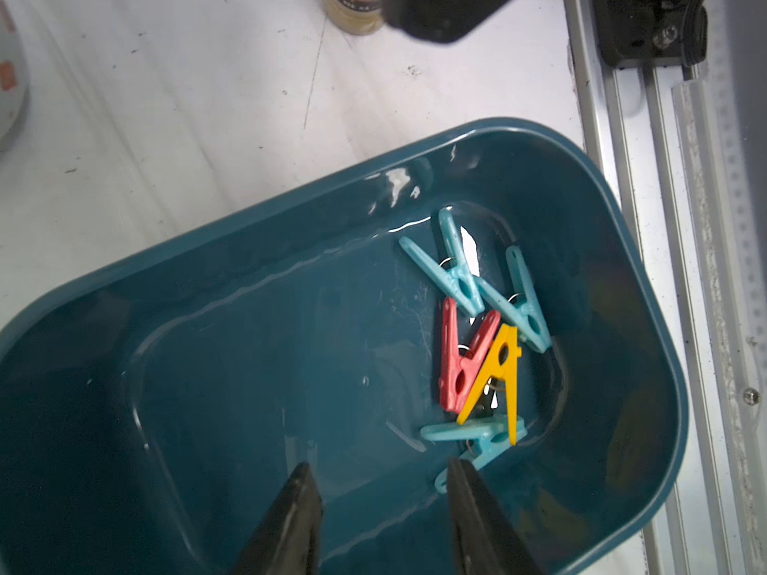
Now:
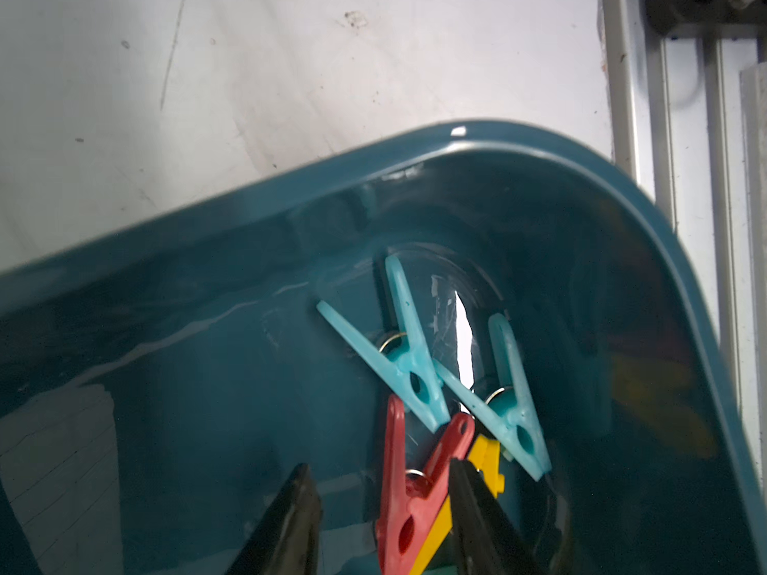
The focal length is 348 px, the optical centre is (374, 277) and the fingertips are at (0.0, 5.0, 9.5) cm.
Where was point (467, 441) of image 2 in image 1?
[496, 324]
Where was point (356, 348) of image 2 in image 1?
[423, 265]
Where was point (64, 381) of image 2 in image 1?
[256, 281]
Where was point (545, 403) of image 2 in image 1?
[545, 302]
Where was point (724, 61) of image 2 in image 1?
[659, 81]
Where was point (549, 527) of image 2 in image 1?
[553, 388]
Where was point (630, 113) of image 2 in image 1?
[595, 118]
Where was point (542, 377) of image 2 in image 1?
[545, 290]
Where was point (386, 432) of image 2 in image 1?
[444, 321]
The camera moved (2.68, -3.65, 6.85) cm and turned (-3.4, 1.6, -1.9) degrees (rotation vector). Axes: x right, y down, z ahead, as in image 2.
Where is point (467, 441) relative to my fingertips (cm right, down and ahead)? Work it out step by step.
Same point in image 1: (496, 324)
Lens distortion: small
Without the rotation = (496, 324) rotated by (3.4, -1.6, 1.9) degrees = (483, 307)
Parallax in y = 307 - 441 = -134 px
Pixels from centre = 307 - 277 = 30 px
Depth = (focal length × move down - pixels from centre × move ahead) / parallax = (348 × (-3.65) - 30 × 6.85) / (-134) = (-1270.2 - 205.5) / (-134) = -1475.7 / (-134) = 11.0 cm
Right of the camera ≈ 2.9 cm
Down from the camera ≈ 4.8 cm
From the fingertips = (right, down, depth) - fingertips = (2.9, 4.8, 11.0) - (0.0, 5.0, 9.5) = (2.9, -0.2, 1.5) cm
If I closed now, would that point be between the fingertips? maybe
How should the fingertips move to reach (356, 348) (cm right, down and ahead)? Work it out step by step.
Same point in image 1: (423, 265)
Lens distortion: small
Without the rotation = (423, 265) rotated by (3.4, -1.6, 1.9) degrees = (414, 246)
Parallax in y = 246 - 348 = -102 px
Pixels from centre = 246 - 277 = -31 px
Depth = (focal length × move down - pixels from centre × move ahead) / parallax = (348 × (-3.65) - (-31) × 6.85) / (-102) = (-1270.2 - (-212.35)) / (-102) = -1057.85 / (-102) = 10.4 cm
Right of the camera = (x - centre x) × depth / focal length = (356 - 374) × 10.4 / 348 = -0.5 cm
Down from the camera = (y - centre y) × depth / focal length = (348 - 277) × 10.4 / 348 = 2.1 cm
From the fingertips = (right, down, depth) - fingertips = (-0.5, 2.1, 10.4) - (0.0, 5.0, 9.5) = (-0.5, -2.9, 0.9) cm
If I closed now, would that point be between the fingertips? no
